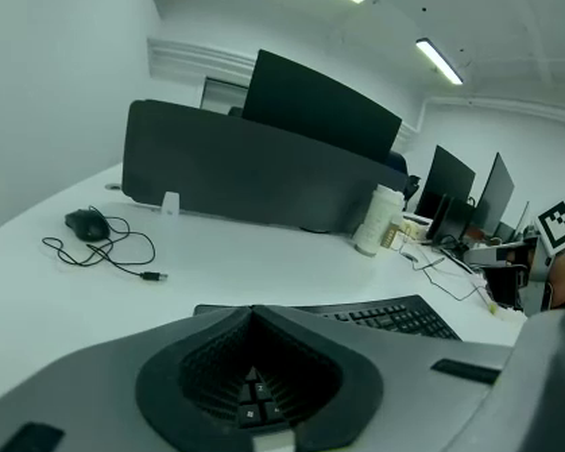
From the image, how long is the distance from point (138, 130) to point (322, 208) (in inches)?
19.96

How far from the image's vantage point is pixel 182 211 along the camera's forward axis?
0.47 meters

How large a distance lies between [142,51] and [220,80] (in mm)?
1353

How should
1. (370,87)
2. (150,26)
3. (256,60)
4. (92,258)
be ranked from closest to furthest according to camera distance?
(92,258), (256,60), (150,26), (370,87)

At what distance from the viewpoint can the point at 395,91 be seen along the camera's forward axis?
3426mm

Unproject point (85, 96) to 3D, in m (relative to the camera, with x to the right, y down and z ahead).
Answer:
(-1.480, -0.989, 0.926)

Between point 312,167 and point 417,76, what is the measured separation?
4854mm

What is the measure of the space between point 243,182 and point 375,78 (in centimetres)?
426.1

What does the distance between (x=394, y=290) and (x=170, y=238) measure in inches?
19.53

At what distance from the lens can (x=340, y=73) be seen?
300.2cm

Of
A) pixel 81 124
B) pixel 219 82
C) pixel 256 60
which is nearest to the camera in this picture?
pixel 256 60

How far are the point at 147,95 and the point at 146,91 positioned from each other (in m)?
0.14

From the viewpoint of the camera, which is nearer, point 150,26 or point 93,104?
point 93,104

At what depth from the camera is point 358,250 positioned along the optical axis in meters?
0.59

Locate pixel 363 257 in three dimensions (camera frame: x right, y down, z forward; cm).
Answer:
(22.8, 8.8, 56.9)

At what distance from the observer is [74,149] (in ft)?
3.23

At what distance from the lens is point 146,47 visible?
169.9cm

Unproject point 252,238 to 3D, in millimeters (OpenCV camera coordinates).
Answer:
(-68, 29, 467)

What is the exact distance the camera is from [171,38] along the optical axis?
191.3 cm

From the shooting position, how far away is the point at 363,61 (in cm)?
299.6

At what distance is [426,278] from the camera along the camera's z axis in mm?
561

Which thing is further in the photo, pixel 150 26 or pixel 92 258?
pixel 150 26

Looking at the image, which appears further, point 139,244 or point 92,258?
point 139,244
